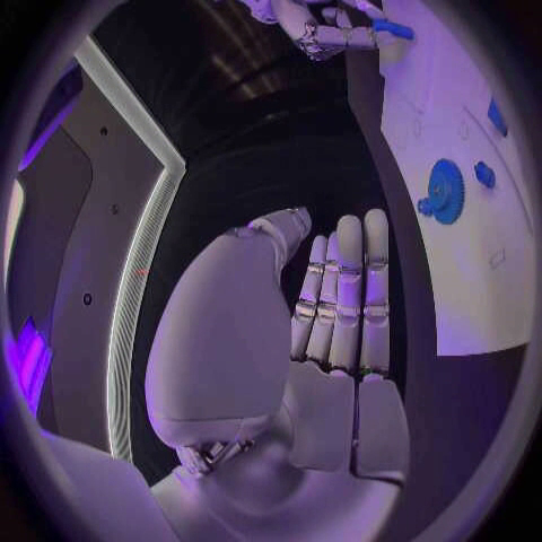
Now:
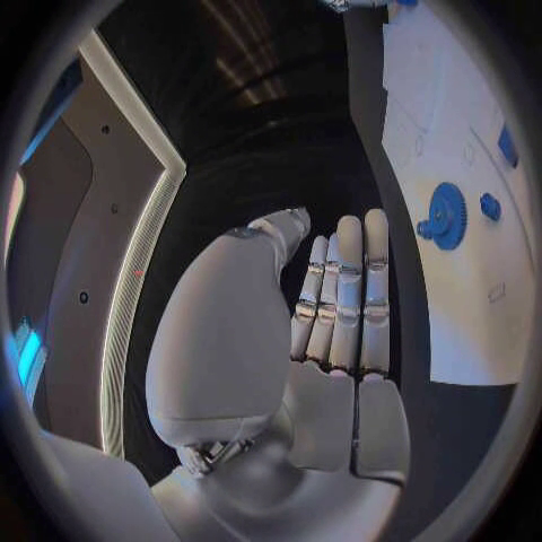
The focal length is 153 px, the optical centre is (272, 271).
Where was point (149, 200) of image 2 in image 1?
[149, 200]
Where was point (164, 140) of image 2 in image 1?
[162, 140]
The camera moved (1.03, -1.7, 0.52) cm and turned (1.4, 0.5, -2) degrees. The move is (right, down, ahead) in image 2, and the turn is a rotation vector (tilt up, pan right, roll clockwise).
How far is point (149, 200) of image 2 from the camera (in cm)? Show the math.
Same point in image 1: (149, 200)
Lens distortion: too large to triangulate
Depth by eye ≈ 124.3 cm
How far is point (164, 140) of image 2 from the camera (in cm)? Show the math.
Same point in image 1: (162, 140)
Lens distortion: too large to triangulate
Depth by eye ≈ 119.9 cm
